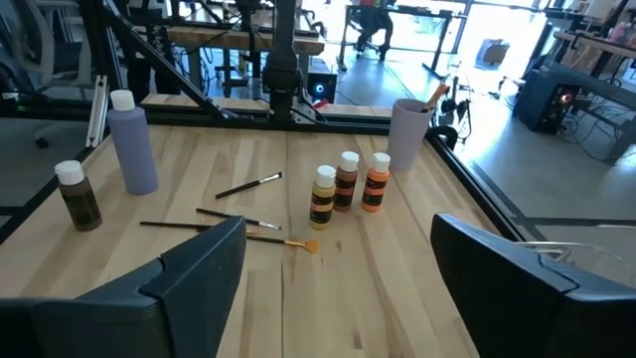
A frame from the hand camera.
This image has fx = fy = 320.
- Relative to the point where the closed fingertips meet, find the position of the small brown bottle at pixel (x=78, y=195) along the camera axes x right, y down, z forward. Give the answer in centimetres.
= (-32.2, 0.7, 30.8)
